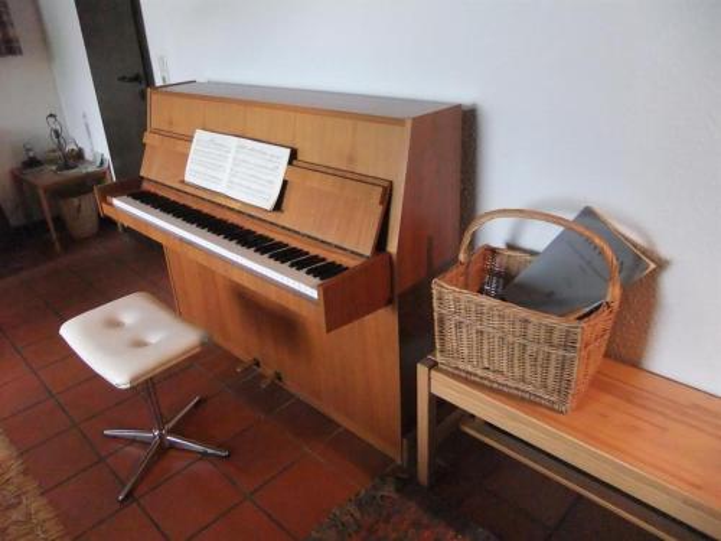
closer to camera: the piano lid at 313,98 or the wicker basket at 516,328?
The wicker basket
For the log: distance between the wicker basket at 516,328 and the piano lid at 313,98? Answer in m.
About 1.23 m
